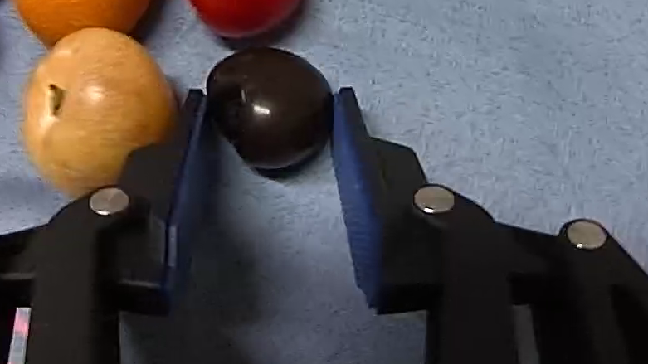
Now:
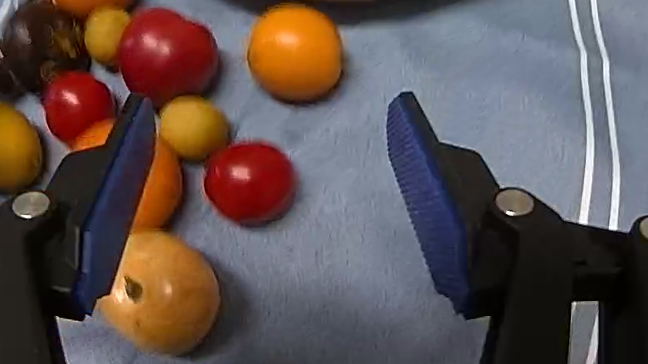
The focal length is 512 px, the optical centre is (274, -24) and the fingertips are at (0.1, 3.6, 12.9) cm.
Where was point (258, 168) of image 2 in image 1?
out of view
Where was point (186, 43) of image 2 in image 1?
out of view
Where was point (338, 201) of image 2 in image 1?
[362, 16]
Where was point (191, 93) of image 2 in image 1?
out of view
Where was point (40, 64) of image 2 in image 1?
out of view
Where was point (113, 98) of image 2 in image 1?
out of view
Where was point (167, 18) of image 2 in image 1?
out of view
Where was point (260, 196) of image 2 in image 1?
out of view
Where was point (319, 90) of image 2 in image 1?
out of view
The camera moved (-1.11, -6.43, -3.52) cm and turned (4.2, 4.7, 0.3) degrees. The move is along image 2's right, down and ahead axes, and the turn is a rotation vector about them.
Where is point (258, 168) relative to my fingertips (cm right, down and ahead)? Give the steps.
In image 1: out of view, so can't triangulate
Estimated depth: about 16.8 cm
Right of the camera: about -0.6 cm
Down from the camera: about 6.7 cm
From the fingertips = (right, down, depth) - fingertips = (-0.6, 6.7, 16.8) - (0.1, 3.6, 12.9) = (-0.7, 3.1, 3.9) cm
Between the fingers? no
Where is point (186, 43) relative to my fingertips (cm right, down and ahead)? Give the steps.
In image 1: out of view, so can't triangulate
Estimated depth: about 20.0 cm
Right of the camera = (x - centre x) * depth / focal length = (186 - 274) * 20.0 / 512 = -3.4 cm
Down from the camera = (y - centre y) * depth / focal length = (43 - (-24)) * 20.0 / 512 = 2.6 cm
From the fingertips = (right, down, depth) - fingertips = (-3.4, 2.6, 20.0) - (0.1, 3.6, 12.9) = (-3.5, -1.0, 7.1) cm
Between the fingers? no
